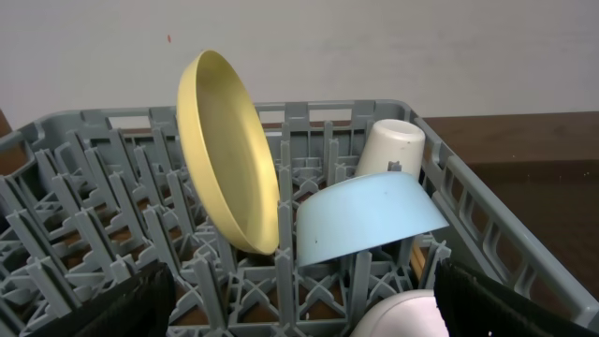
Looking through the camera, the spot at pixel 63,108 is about 57 cm away.
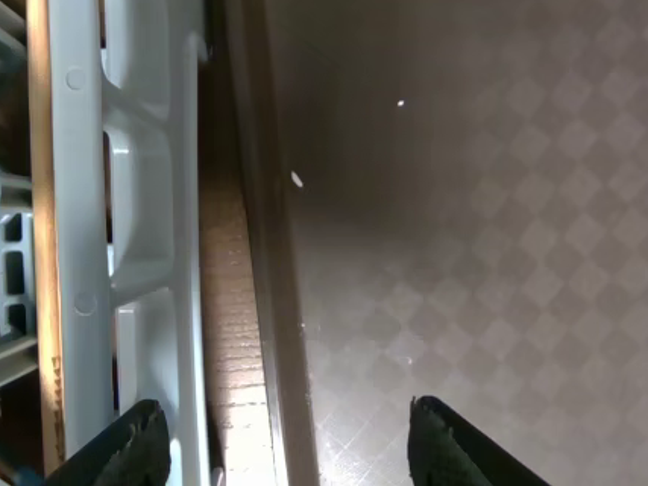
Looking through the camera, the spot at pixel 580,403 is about 19 cm away.
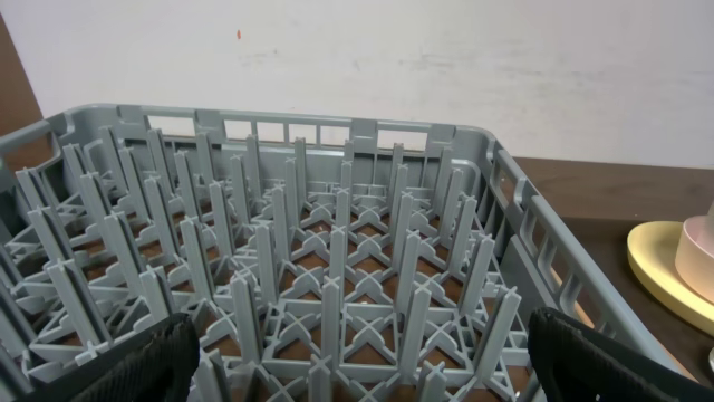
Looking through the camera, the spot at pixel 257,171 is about 43 cm away.
